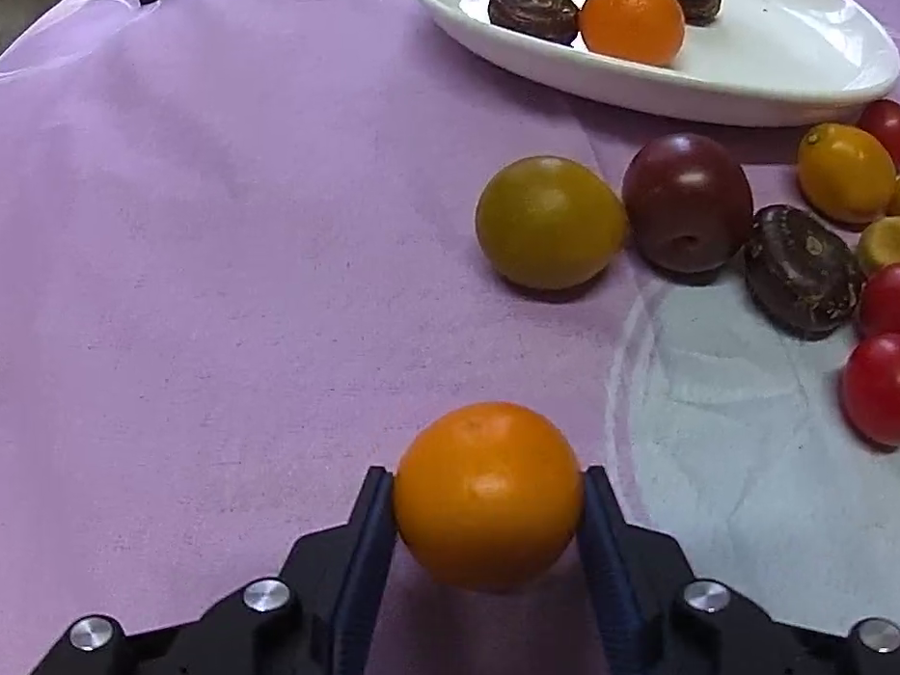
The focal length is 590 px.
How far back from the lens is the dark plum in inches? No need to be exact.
6
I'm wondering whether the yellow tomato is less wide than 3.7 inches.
yes
